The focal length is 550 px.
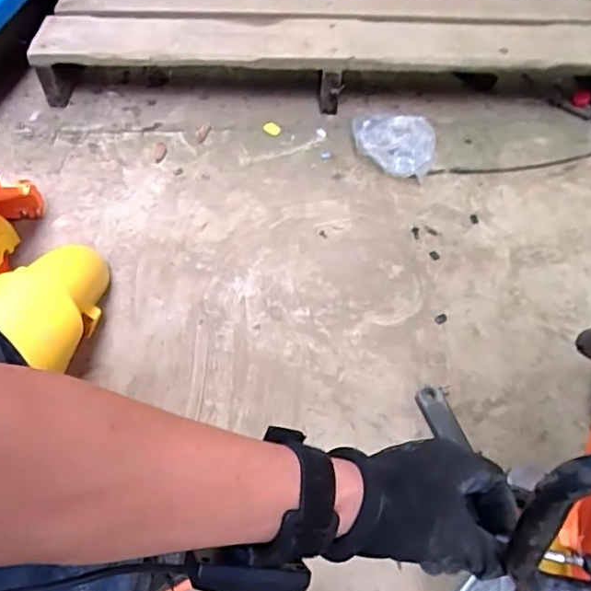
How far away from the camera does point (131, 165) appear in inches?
39.09

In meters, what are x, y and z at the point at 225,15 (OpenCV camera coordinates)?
(-0.140, -0.551, 1.098)

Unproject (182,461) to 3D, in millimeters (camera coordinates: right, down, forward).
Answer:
(-52, 76, 245)

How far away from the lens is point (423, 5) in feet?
3.711

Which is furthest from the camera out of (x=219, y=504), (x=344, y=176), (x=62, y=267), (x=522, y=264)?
(x=344, y=176)

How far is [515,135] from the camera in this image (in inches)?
42.47

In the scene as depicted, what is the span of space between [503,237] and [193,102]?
2.081 ft

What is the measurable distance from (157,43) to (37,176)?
12.90 inches

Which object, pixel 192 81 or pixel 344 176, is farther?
pixel 192 81

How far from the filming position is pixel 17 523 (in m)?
0.207

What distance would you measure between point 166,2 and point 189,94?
0.186m

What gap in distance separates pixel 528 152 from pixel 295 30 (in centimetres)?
48.3

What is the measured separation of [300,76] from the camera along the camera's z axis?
3.651 ft

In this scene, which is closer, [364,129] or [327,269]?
[327,269]

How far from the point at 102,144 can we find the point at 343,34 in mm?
497

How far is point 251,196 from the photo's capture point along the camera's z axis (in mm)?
942

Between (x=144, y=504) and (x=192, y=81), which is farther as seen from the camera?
(x=192, y=81)

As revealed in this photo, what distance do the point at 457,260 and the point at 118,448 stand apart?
29.72 inches

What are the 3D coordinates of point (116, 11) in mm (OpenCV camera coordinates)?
(-352, -555, 1078)

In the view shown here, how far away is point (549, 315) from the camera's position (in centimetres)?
84.0

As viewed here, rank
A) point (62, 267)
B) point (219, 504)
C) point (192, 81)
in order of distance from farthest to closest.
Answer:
point (192, 81), point (62, 267), point (219, 504)

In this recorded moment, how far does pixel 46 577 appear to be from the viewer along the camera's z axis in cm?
40.6

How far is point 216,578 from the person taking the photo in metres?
0.297
